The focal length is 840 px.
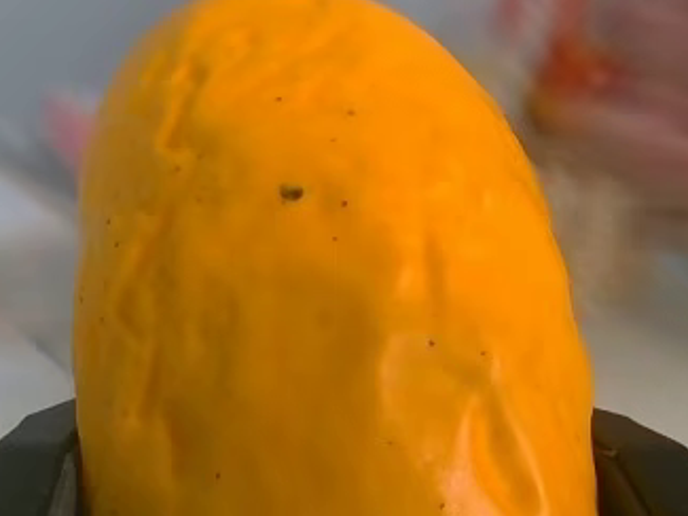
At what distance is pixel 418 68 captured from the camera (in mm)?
84

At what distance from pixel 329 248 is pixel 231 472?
1.9 cm

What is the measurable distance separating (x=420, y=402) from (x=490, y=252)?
0.053 feet

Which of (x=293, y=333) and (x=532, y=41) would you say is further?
(x=532, y=41)

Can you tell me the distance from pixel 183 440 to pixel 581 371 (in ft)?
0.118

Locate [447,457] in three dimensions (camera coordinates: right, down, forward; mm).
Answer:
(8, 15, 61)

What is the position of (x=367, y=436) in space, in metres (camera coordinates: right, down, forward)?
(0.002, 0.013, 0.061)

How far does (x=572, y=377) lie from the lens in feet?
0.243

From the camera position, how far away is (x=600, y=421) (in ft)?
0.276

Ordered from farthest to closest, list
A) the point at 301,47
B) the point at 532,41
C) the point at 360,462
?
the point at 532,41 > the point at 301,47 > the point at 360,462

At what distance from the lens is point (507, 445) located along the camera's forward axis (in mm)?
64

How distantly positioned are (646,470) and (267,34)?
54 millimetres

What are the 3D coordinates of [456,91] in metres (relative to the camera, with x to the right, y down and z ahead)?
(0.010, -0.016, 0.084)

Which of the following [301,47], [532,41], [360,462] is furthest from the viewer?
[532,41]

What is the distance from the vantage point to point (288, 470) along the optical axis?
0.061 metres

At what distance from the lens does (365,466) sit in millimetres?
60

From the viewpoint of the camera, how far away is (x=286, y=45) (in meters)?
0.083

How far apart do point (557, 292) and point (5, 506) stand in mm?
51

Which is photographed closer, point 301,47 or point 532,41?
point 301,47

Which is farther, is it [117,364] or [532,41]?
[532,41]

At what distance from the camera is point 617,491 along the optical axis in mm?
75

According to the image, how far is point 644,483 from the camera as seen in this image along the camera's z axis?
74mm

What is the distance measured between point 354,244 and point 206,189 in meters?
0.014
